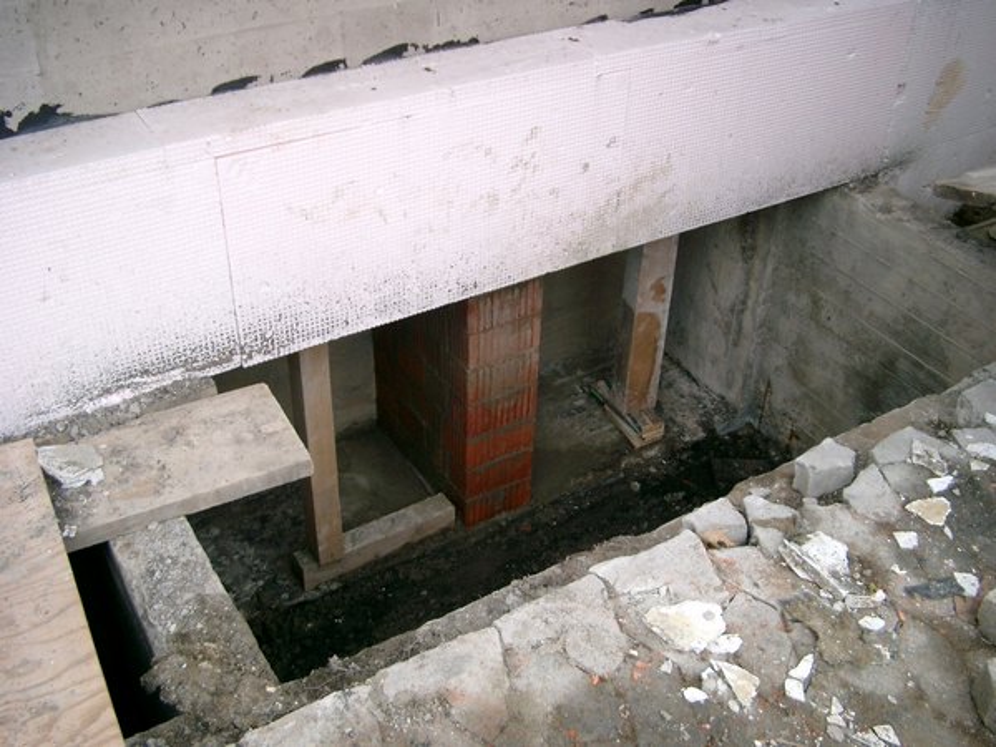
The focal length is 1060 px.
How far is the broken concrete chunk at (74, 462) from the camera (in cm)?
236.8
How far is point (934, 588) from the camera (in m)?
2.25
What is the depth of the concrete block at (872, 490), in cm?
238.8
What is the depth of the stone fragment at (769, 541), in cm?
223.6
